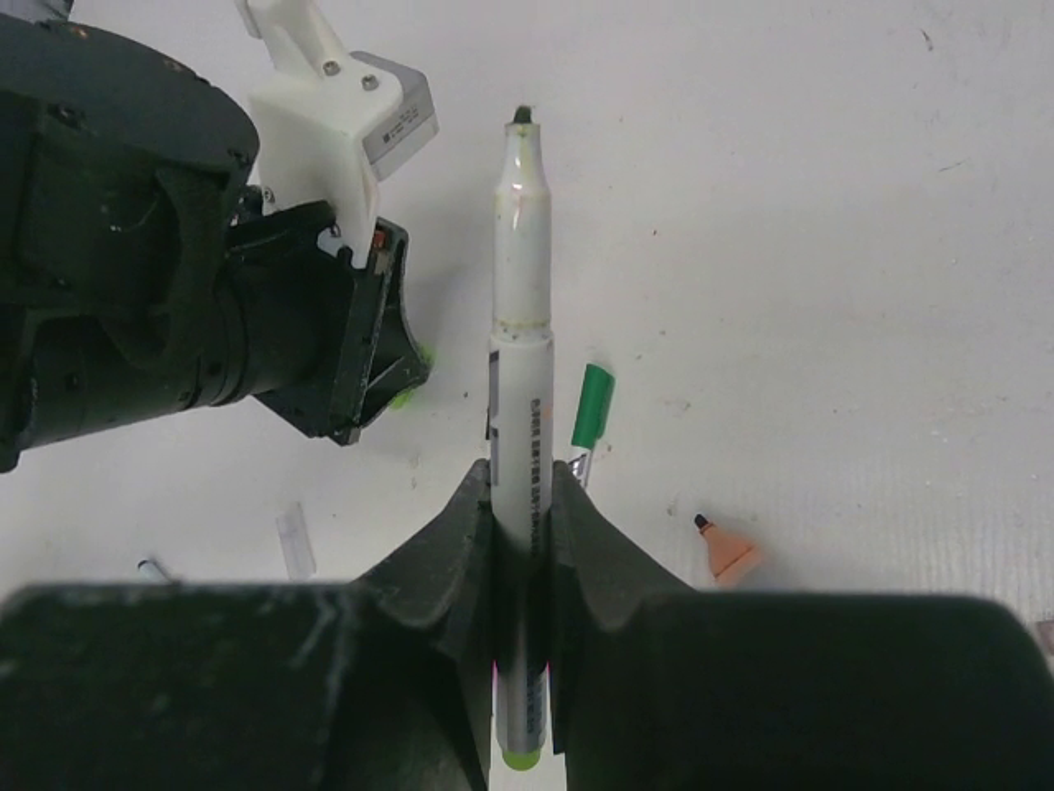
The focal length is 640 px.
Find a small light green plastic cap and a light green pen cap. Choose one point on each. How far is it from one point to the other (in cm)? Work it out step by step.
Small light green plastic cap: pixel (521, 762), depth ≈ 12.6 cm
Light green pen cap: pixel (598, 383), depth ≈ 31.6 cm
Difference in the image plane ≈ 8.7 cm
Depth difference = 31.6 − 12.6 = 19.0 cm
Total distance = √(difference in the image plane² + depth difference²) = √(8.7² + 19.0²) = 20.9 cm
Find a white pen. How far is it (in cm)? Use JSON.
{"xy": [521, 336], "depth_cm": 9.4}
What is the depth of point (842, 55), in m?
0.32
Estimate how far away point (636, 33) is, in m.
0.37
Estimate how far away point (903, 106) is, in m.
0.30
